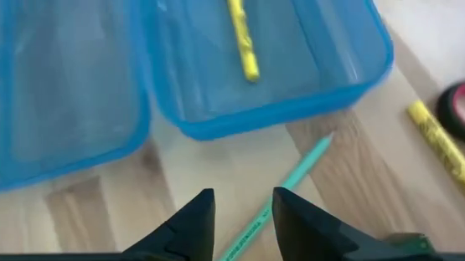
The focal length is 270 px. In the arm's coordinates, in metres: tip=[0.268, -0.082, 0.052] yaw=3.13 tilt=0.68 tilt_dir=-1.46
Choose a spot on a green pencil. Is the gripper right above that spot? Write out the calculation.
Green pencil: at (235, 251)
Going straight down, the gripper lands at: (244, 216)
Gap right in the image: about -0.006 m
Gap up in the image: about -0.021 m
Image right, in the arm's axes = (cos(yaw), sin(yaw)) = (cos(3.13), sin(3.13)) = (-1.000, 0.012)
Image up, in the arm's axes = (-sin(yaw), cos(yaw)) = (-0.012, -1.000)
Move = gap right * image right + gap up * image up = -0.006 * (-1.000, 0.012) + (-0.021) * (-0.012, -1.000) = (0.006, 0.021) m
Target = tip + move = (0.268, -0.082) + (0.006, 0.021) = (0.274, -0.061) m
Length of the move = sqrt(0.006^2 + 0.021^2) = 0.022 m
Lined up (within 0.02 m)? 0.022 >= 0.02, so no
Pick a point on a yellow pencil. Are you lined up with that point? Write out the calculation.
Yellow pencil: at (456, 163)
Going straight down, the gripper lands at: (244, 216)
Gap right in the image: about 0.130 m
Gap up in the image: about 0.030 m
Image right, in the arm's axes = (cos(yaw), sin(yaw)) = (cos(3.13), sin(3.13)) = (-1.000, 0.012)
Image up, in the arm's axes = (-sin(yaw), cos(yaw)) = (-0.012, -1.000)
Move = gap right * image right + gap up * image up = 0.130 * (-1.000, 0.012) + 0.030 * (-0.012, -1.000) = (-0.130, -0.028) m
Target = tip + move = (0.268, -0.082) + (-0.130, -0.028) = (0.138, -0.110) m
Length of the move = sqrt((-0.130)^2 + (-0.028)^2) = 0.133 m
Lined up (within 0.02 m)? 0.133 >= 0.02, so no
